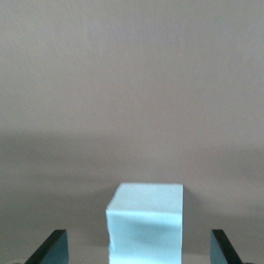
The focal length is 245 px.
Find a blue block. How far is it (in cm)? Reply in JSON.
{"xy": [147, 230], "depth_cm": 17.2}
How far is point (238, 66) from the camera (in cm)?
20.9
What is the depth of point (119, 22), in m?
0.208
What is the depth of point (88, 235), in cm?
26.2
